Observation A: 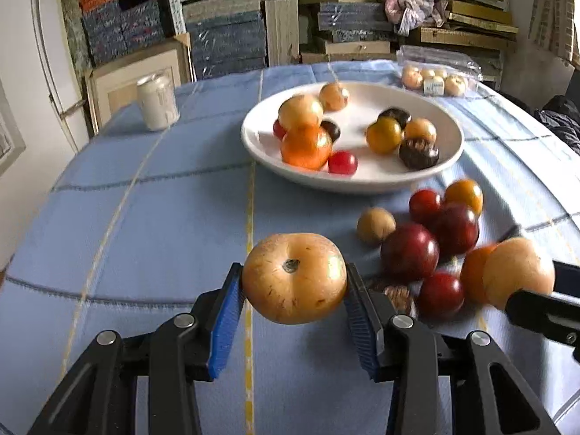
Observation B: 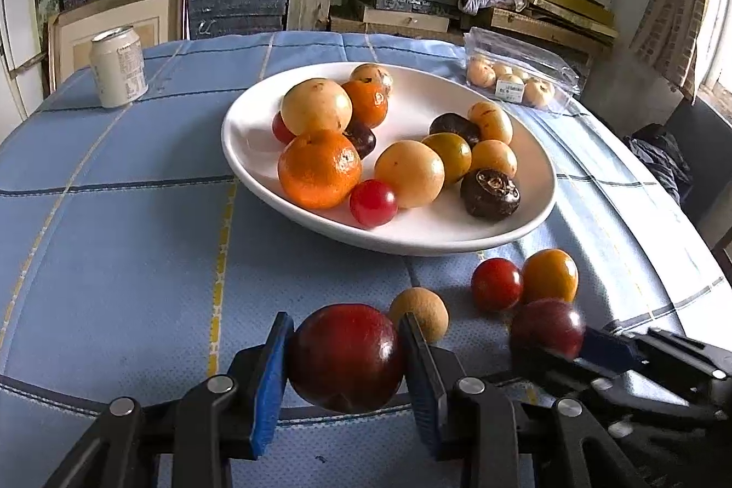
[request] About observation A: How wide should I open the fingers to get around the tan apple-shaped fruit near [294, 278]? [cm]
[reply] 4.3
